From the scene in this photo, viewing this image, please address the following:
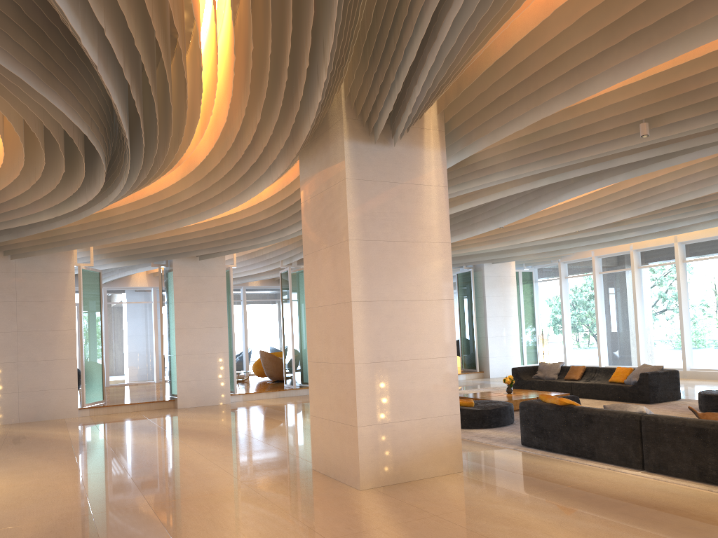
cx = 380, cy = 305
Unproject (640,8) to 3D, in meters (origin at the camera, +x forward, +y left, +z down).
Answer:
(4.53, -1.89, -2.16)

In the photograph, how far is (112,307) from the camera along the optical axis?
69.3 ft

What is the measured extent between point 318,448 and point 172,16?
4949 millimetres

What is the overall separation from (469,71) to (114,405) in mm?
11630

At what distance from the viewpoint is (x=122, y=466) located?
798 cm

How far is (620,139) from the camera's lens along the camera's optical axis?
7.02 metres

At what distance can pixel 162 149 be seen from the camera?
7598mm

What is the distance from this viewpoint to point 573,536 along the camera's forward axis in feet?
14.9

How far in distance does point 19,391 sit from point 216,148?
28.2 feet

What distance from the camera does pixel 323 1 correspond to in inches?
182

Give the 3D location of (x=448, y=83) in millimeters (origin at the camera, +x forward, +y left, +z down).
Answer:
(5778, -631, -2064)

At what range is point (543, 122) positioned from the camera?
7243 millimetres

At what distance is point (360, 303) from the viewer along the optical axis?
627 centimetres

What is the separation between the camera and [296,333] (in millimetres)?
17122

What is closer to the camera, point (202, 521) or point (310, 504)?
point (202, 521)

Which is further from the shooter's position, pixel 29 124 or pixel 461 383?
pixel 461 383

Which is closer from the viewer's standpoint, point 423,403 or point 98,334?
point 423,403

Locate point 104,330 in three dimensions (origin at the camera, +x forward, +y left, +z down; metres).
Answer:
(20.77, 9.21, 0.87)

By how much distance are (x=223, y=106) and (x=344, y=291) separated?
2.51 metres

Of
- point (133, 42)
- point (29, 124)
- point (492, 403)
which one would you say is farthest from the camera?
point (492, 403)

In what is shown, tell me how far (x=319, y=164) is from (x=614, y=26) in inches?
130

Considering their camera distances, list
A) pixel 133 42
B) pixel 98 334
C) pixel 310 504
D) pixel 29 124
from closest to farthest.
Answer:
pixel 133 42 → pixel 310 504 → pixel 29 124 → pixel 98 334

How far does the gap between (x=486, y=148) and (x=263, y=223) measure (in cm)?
536
